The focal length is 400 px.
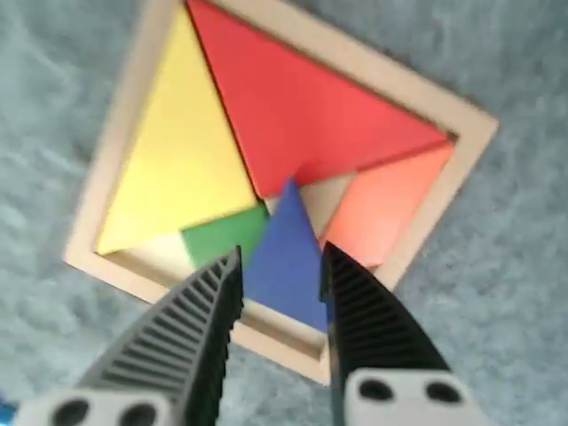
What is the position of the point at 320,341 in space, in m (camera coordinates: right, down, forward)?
(0.019, 0.054, 0.164)

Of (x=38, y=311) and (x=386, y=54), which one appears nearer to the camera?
(x=386, y=54)

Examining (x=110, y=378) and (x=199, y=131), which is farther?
(x=199, y=131)

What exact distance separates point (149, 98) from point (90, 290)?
8.6cm

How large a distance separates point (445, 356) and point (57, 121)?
175mm

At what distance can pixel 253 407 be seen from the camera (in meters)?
0.179

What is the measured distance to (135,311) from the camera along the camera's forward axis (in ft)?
0.556

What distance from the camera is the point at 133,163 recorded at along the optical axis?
14.1cm

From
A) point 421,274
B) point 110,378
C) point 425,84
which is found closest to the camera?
point 110,378

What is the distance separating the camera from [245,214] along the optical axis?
14.3 centimetres

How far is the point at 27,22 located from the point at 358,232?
0.438 feet

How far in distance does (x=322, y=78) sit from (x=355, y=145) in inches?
0.94

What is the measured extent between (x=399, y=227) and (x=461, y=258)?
29 mm

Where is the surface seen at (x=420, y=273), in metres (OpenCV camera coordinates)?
(0.055, 0.025, 0.153)

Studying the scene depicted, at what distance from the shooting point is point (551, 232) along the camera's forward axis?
0.145 m

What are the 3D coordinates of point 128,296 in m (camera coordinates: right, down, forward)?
(-0.061, 0.037, 0.167)

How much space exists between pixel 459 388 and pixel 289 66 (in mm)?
98

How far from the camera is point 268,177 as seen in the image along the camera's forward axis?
5.43 inches

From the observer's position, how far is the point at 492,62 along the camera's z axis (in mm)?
125

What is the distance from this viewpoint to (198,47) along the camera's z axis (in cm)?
12.6

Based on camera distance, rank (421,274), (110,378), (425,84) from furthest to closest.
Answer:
(421,274) > (425,84) > (110,378)

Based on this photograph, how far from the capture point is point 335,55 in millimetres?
126

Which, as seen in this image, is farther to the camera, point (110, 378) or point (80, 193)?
point (80, 193)
